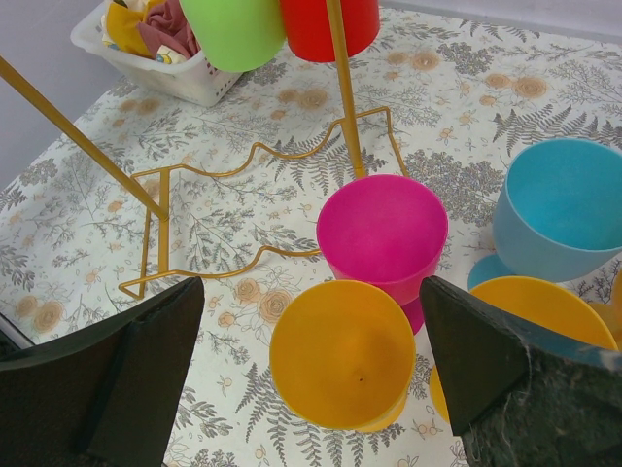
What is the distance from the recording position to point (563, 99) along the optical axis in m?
0.474

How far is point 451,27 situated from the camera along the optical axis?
0.577 meters

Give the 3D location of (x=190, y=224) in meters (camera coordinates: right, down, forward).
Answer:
(-0.159, -0.018, 0.488)

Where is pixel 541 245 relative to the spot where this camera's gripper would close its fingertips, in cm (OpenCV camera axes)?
(13.9, -1.4, 8.0)

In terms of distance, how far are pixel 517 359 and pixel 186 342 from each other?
0.327 ft

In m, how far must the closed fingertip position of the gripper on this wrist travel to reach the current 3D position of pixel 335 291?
0.092

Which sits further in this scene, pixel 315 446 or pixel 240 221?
pixel 240 221

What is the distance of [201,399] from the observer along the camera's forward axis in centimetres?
37.9

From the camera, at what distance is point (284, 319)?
9.06 inches

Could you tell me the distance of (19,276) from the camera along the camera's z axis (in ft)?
1.640

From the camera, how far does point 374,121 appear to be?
20.23 inches

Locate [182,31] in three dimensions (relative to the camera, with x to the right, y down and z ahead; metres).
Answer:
(-0.182, -0.284, 0.519)

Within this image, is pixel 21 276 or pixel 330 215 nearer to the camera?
pixel 330 215

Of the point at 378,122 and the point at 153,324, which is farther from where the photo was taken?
the point at 378,122

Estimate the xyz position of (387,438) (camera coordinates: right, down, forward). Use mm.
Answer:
(64, 176, 333)

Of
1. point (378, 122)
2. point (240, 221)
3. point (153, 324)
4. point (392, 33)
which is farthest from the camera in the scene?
point (392, 33)

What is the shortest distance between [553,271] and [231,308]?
1.008 ft

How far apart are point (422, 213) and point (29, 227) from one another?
1.823 ft

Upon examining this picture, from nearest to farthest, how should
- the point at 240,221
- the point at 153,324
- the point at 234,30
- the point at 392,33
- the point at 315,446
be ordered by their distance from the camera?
the point at 153,324
the point at 234,30
the point at 315,446
the point at 240,221
the point at 392,33

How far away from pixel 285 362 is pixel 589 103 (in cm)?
48.9

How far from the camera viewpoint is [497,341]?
0.089 metres

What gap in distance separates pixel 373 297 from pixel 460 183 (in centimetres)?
26.7

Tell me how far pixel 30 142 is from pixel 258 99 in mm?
409

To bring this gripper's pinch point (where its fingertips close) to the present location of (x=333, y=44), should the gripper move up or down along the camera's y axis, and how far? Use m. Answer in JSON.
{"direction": "up", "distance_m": 0.167}

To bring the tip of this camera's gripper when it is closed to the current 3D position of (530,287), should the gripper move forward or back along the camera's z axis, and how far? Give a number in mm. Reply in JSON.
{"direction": "forward", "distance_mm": 65}

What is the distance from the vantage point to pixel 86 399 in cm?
7.3

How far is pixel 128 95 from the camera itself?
2.126 feet
